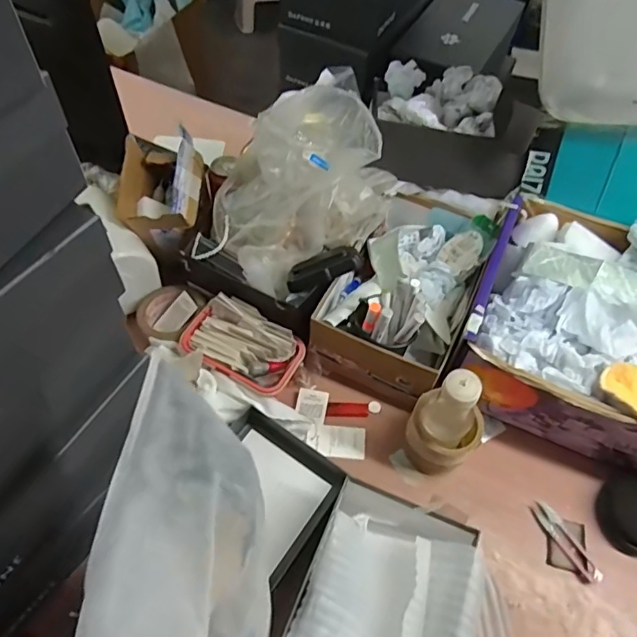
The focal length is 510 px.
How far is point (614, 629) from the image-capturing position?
0.587m

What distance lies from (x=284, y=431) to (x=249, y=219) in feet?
0.984

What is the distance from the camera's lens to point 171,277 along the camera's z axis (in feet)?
2.603

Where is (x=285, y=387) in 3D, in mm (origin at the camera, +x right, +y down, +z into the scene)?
(-47, 98, 724)

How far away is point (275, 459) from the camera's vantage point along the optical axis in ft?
2.346

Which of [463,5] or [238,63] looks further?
[238,63]

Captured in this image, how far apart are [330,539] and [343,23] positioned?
2.581 ft

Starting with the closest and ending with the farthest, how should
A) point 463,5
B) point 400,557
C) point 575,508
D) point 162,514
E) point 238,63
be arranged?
point 162,514
point 400,557
point 575,508
point 463,5
point 238,63

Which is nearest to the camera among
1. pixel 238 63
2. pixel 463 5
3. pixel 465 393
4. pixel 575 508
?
pixel 465 393

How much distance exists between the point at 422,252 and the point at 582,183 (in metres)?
0.243

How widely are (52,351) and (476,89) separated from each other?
28.24 inches

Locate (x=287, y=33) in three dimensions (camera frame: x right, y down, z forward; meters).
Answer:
(-0.054, -0.508, 0.912)

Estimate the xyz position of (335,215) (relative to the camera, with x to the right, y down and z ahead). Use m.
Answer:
(0.025, -0.150, 0.745)

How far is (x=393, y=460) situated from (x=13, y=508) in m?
0.441

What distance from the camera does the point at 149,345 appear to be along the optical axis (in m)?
0.742

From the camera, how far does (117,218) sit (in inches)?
28.43

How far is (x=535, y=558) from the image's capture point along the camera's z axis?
24.45 inches

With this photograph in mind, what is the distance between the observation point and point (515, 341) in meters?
0.629

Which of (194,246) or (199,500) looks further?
(194,246)

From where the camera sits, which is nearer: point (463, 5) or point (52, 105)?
point (52, 105)

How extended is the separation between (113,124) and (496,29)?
27.31 inches

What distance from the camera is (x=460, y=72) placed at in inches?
31.92

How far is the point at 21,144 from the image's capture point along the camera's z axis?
321mm
